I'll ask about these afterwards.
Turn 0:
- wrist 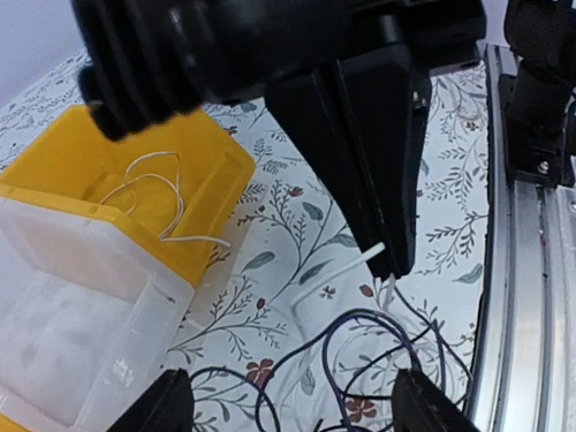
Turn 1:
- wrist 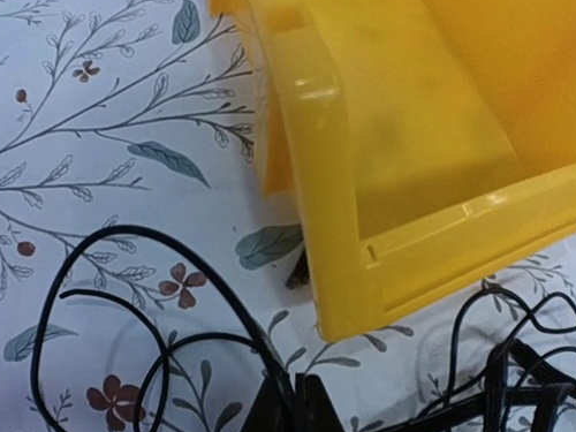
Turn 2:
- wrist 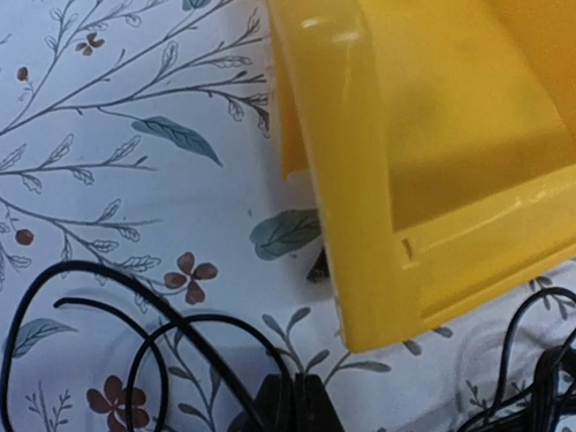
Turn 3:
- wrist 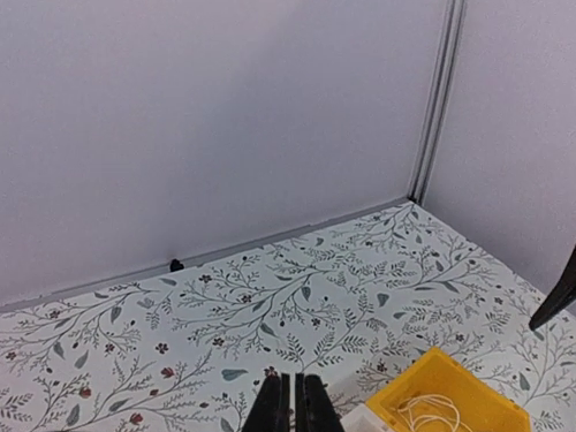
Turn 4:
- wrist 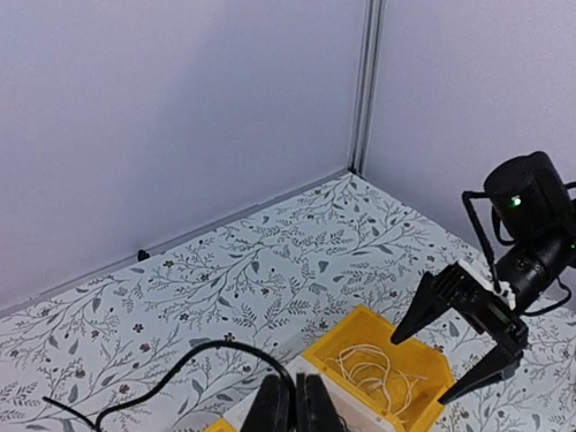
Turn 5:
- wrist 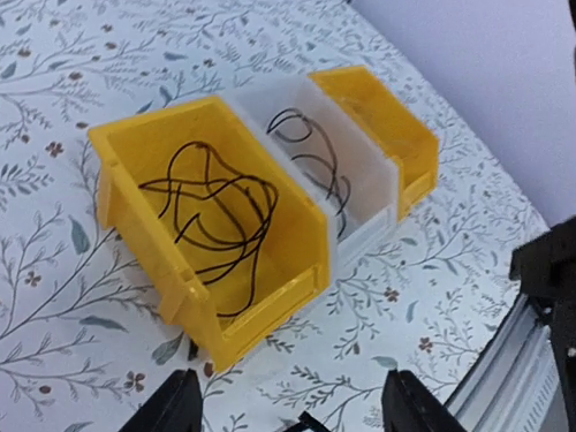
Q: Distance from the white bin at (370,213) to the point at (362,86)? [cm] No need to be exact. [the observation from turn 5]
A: Somewhere around 18 cm.
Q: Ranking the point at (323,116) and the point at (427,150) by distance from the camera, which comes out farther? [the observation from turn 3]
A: That would be the point at (427,150).
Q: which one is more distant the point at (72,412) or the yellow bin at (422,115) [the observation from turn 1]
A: The yellow bin at (422,115), by depth.
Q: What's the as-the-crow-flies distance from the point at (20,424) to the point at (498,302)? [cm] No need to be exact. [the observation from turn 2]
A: The distance is about 16 cm.
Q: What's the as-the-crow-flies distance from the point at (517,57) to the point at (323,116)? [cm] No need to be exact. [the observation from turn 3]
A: About 39 cm, straight-line.
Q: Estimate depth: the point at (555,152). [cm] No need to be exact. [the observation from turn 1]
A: 13 cm, roughly.
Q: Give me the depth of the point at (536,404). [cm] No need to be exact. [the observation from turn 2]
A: Roughly 8 cm.
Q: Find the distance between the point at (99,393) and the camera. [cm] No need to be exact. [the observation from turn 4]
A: 46 cm, roughly.
